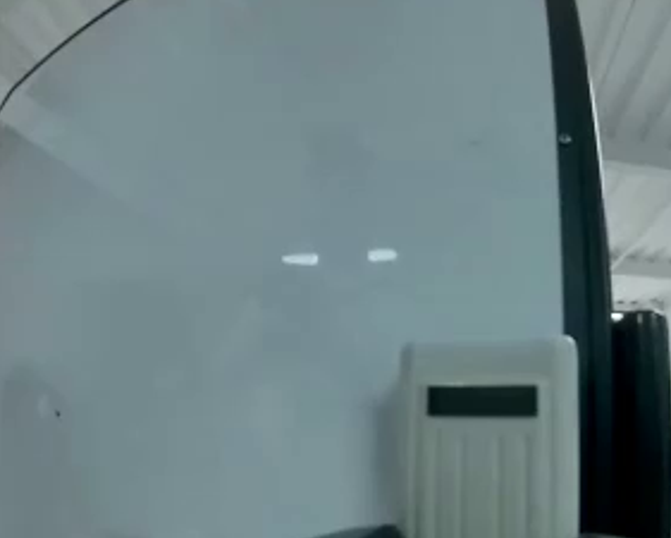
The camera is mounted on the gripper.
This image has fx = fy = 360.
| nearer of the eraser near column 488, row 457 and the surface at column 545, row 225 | the eraser near column 488, row 457 |
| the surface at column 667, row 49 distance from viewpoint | 125 cm |
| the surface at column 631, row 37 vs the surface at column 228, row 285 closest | the surface at column 228, row 285 |
